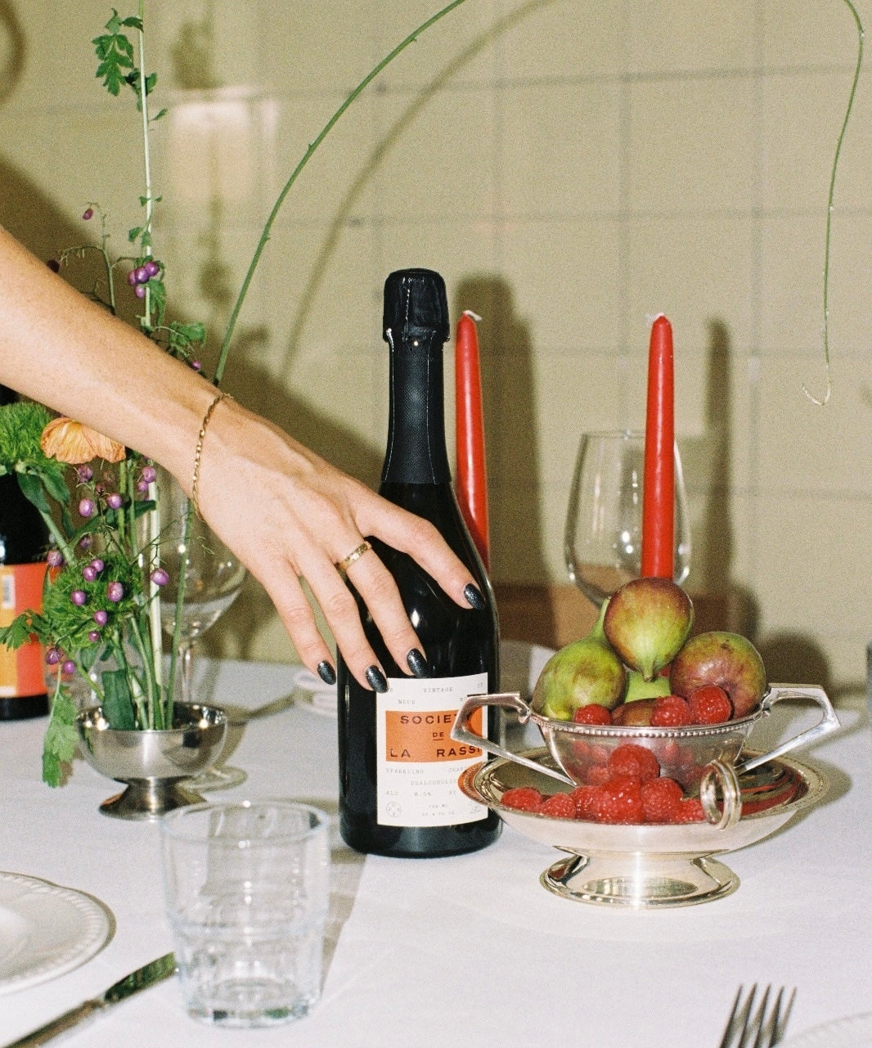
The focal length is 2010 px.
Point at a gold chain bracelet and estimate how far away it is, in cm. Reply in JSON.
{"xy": [200, 450], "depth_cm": 105.8}
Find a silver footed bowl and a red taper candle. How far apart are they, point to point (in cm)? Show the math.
Silver footed bowl: pixel (662, 741), depth ~ 100.2 cm
Red taper candle: pixel (658, 458), depth ~ 115.1 cm
Offset across the image ~ 14.7 cm
Depth offset = 115.1 - 100.2 = 14.9 cm
Total distance = sqrt(offset across the image**2 + depth offset**2) = sqrt(14.7**2 + 14.9**2) = 20.9 cm
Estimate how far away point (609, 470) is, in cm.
130.4
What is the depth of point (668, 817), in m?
0.976
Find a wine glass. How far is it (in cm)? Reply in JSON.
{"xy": [196, 597], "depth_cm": 127.7}
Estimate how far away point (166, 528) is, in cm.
115.8
